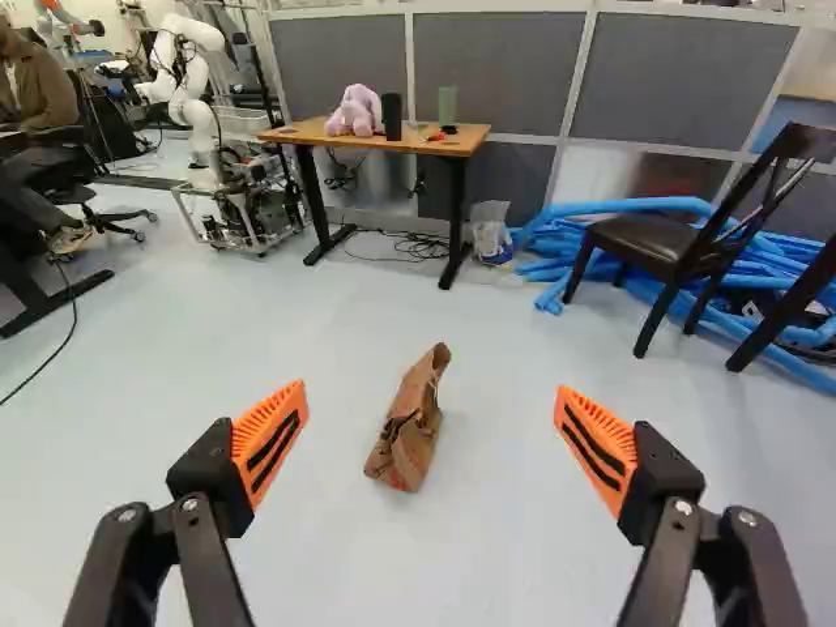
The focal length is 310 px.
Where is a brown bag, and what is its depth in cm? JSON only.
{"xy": [399, 460], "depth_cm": 80.5}
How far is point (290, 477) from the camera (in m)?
0.977
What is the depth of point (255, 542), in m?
0.843
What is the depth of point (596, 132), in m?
1.587
